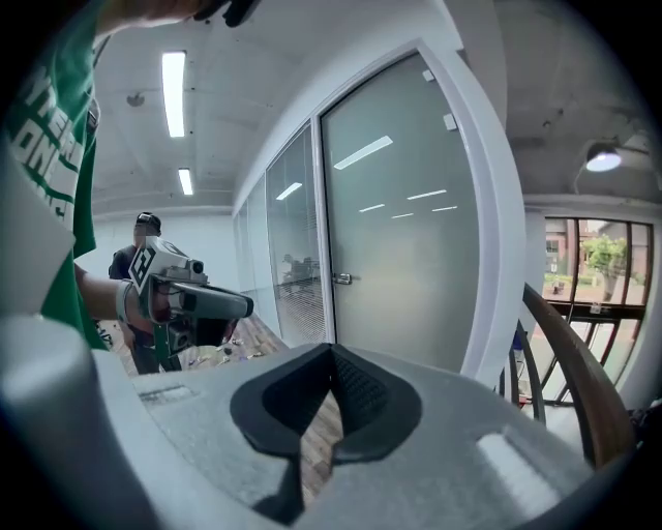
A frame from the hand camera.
The distance from the camera to point (214, 217) exceeds that to point (367, 226) by 281 cm.
Between point (402, 207) and point (342, 225), the nearer to the camera turns out to be point (402, 207).
The z-distance from the camera to point (252, 168) is 223 cm.
Comparing how far point (334, 210) and point (413, 212) are from the camera, the nearer is point (413, 212).
From point (334, 210) to point (413, 212) it is 54 cm.
